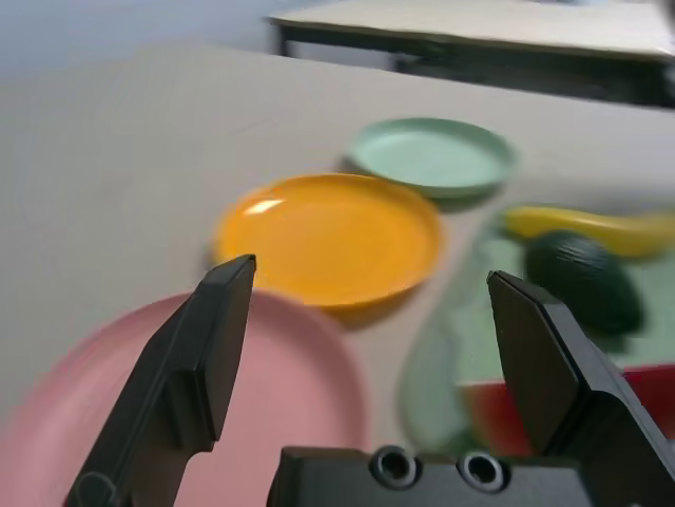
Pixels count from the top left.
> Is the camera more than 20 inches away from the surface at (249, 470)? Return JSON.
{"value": false}
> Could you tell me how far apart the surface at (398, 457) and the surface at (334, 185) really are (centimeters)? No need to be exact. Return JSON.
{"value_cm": 40}
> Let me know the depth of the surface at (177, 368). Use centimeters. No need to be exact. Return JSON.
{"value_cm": 8}
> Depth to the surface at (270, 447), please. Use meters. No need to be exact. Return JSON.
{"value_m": 0.24}
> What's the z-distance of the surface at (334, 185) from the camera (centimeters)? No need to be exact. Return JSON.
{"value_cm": 44}
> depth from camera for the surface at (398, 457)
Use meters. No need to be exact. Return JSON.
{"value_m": 0.06}
